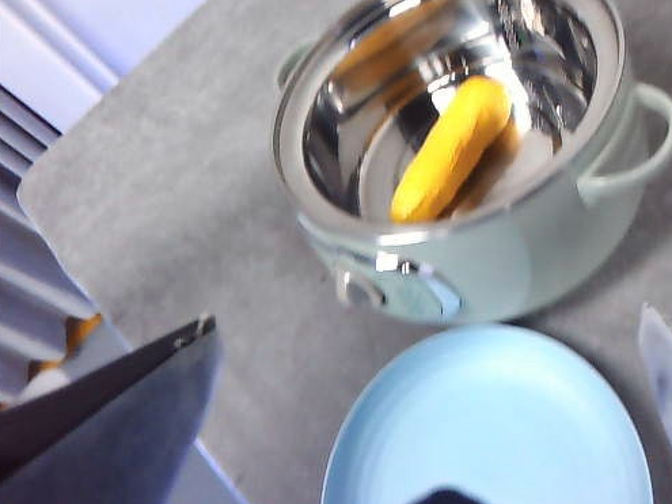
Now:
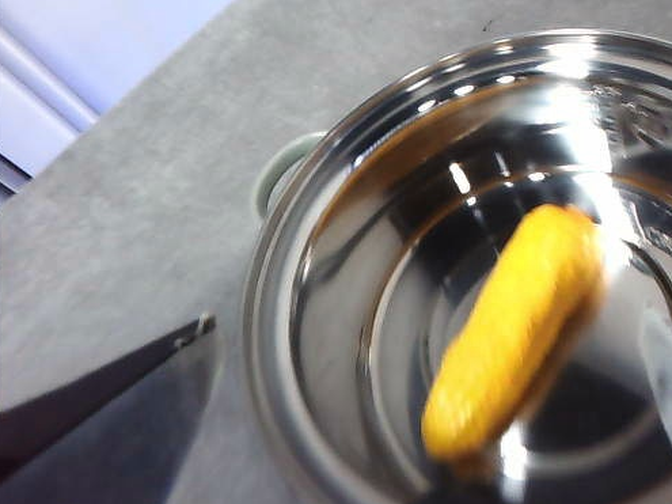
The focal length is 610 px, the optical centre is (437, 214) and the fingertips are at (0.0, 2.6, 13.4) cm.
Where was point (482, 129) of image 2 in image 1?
[435, 32]
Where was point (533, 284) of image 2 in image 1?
[461, 123]
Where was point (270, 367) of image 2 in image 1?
[291, 165]
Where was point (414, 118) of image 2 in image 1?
[387, 17]
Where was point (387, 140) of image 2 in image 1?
[371, 32]
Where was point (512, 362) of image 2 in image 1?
[446, 169]
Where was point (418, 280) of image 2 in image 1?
[394, 140]
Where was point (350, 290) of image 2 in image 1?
[346, 140]
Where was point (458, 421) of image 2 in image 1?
[411, 204]
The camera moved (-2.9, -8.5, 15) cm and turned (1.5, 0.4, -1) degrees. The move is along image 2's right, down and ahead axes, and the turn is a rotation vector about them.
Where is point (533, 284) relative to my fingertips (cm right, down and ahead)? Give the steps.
In image 1: (461, 123)
Lens distortion: small
Without the rotation = (461, 123) rotated by (-1.5, -0.4, 1) degrees = (458, 140)
Parallax in y = 140 − 284 = -144 px
Pixels from centre = 140 − 214 = -74 px
Depth = (focal length × move down − pixels from centre × move ahead) / parallax = (610 × (-8.5) − (-74) × 15) / (-144) = (-5185 − (-1110)) / (-144) = -4075 / (-144) = 28.3 cm
Right of the camera = (x − centre x) × depth / focal length = (533 − 437) × 28.3 / 610 = 4.5 cm
Down from the camera = (y − centre y) × depth / focal length = (284 − 214) × 28.3 / 610 = 3.2 cm
From the fingertips = (right, down, depth) − fingertips = (4.5, 3.2, 28.3) − (0.0, 2.6, 13.4) = (4.5, 0.6, 14.9) cm
Would the fingertips close on that exact spot? no
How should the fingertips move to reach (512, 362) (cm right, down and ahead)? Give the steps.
In image 1: (446, 169)
Lens distortion: small
Without the rotation = (446, 169) rotated by (-1.5, -0.4, 1) degrees = (442, 185)
Parallax in y = 185 − 362 = -177 px
Pixels from centre = 185 − 214 = -29 px
Depth = (focal length × move down − pixels from centre × move ahead) / parallax = (610 × (-8.5) − (-29) × 15) / (-177) = (-5185 − (-435)) / (-177) = -4750 / (-177) = 26.8 cm
Right of the camera = (x − centre x) × depth / focal length = (512 − 437) × 26.8 / 610 = 3.3 cm
Down from the camera = (y − centre y) × depth / focal length = (362 − 214) × 26.8 / 610 = 6.5 cm
From the fingertips = (right, down, depth) − fingertips = (3.3, 6.5, 26.8) − (0.0, 2.6, 13.4) = (3.3, 3.9, 13.4) cm
Would the fingertips close on that exact spot? no
